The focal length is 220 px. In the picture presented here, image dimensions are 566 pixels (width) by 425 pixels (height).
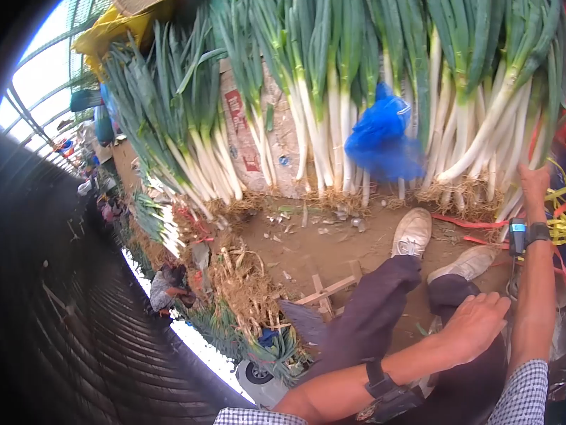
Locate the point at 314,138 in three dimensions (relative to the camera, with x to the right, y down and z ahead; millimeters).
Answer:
(76, -188, 525)

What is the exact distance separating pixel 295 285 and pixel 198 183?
0.721 meters

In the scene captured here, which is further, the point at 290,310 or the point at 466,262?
the point at 290,310

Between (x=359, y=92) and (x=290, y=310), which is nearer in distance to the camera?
(x=359, y=92)

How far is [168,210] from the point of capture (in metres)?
1.655

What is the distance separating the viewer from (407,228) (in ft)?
1.786

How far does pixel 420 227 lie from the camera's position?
51.0 cm

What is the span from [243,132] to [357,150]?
461 mm

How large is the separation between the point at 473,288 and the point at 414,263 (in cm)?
18.8

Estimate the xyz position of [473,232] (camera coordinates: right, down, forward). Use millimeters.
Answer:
(518, 52, 427)

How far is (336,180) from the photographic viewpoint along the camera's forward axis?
1.912ft

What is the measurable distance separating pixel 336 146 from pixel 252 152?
0.376 m

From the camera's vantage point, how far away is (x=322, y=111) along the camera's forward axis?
481 millimetres

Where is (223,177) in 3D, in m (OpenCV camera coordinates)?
(-0.247, -0.144, 0.871)

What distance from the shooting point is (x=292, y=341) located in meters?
1.359

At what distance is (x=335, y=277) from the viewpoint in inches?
36.25

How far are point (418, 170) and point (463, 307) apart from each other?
34.0 cm

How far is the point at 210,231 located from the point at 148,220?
91.2cm

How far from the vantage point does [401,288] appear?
0.402m

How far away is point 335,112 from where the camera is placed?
1.537 feet
